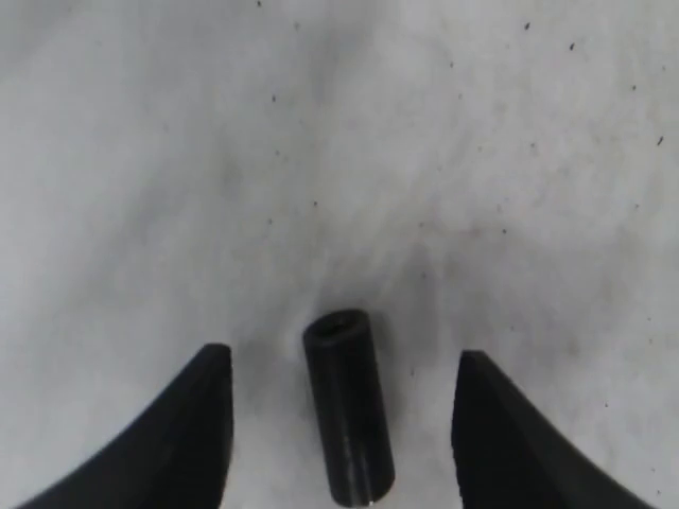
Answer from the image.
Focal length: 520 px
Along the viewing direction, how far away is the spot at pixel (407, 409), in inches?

Looks like 6.6in.

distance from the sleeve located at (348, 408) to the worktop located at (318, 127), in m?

~0.081m

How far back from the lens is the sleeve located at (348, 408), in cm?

Close to 14.6cm.

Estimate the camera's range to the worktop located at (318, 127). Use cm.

It's about 15.6cm away.

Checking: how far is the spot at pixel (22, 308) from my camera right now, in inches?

Around 6.0in.

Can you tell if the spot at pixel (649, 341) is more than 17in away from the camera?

Nope.

